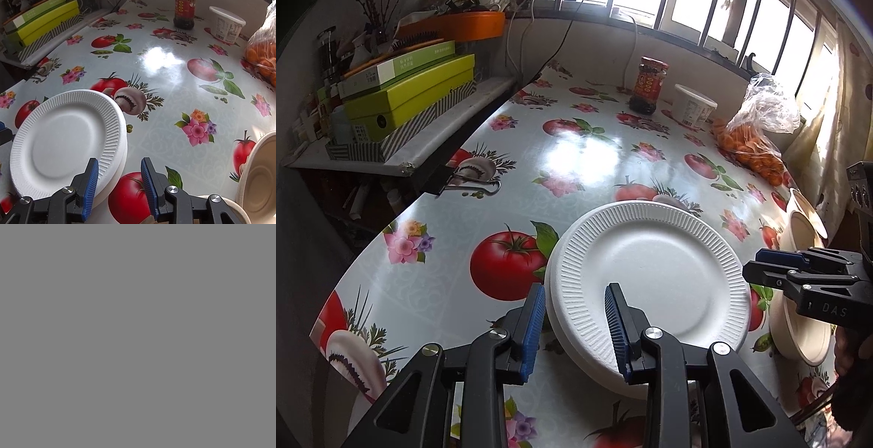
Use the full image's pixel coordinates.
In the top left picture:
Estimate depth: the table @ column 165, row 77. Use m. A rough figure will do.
0.25m
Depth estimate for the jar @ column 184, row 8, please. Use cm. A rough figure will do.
32cm
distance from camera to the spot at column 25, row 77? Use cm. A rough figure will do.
29cm
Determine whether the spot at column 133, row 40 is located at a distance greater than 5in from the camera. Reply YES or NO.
YES
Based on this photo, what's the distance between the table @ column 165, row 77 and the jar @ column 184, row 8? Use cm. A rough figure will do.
26cm
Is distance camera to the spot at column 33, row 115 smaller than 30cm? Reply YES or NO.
YES
